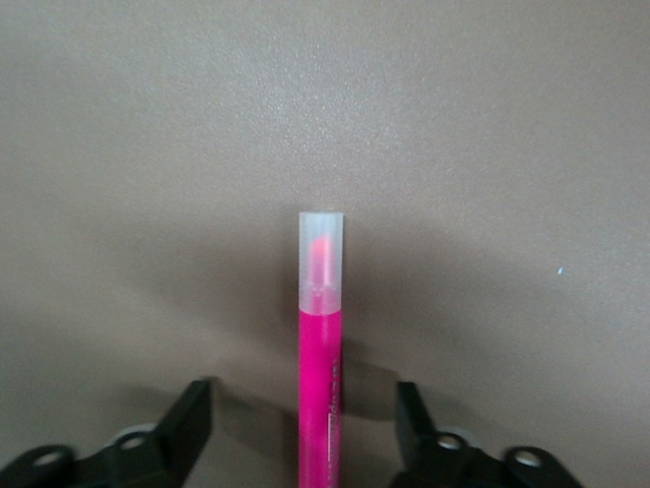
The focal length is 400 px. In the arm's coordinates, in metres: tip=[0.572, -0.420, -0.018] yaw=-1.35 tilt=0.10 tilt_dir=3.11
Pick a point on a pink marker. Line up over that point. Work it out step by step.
Pink marker: pixel (321, 228)
Spot straight below the gripper: (303, 397)
Offset right in the picture ~ 0.009 m
Offset up in the picture ~ 0.073 m
Picture right, in the arm's axes = (cos(yaw), sin(yaw)) = (cos(-1.35), sin(-1.35)) = (0.219, -0.976)
Picture up, in the arm's axes = (-sin(yaw), cos(yaw)) = (0.976, 0.219)
Move = offset right * picture right + offset up * picture up = 0.009 * (0.219, -0.976) + 0.073 * (0.976, 0.219) = (0.073, 0.007) m
Goal = tip + move = (0.572, -0.420) + (0.073, 0.007) = (0.645, -0.413) m
Distance to move = sqrt(0.073**2 + 0.007**2) = 0.073 m
Lined up already (within 0.02 m)? 0.073 >= 0.02, so no
